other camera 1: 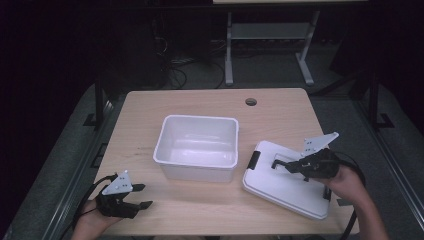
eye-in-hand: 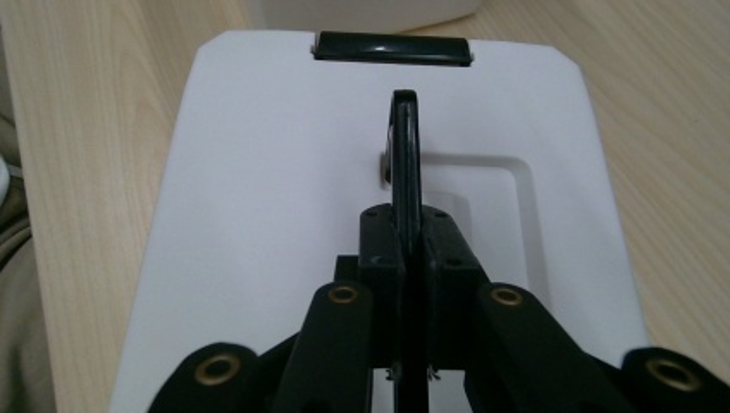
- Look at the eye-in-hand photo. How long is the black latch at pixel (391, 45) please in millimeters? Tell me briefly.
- 69 mm.
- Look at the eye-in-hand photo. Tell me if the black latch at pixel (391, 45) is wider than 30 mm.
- no
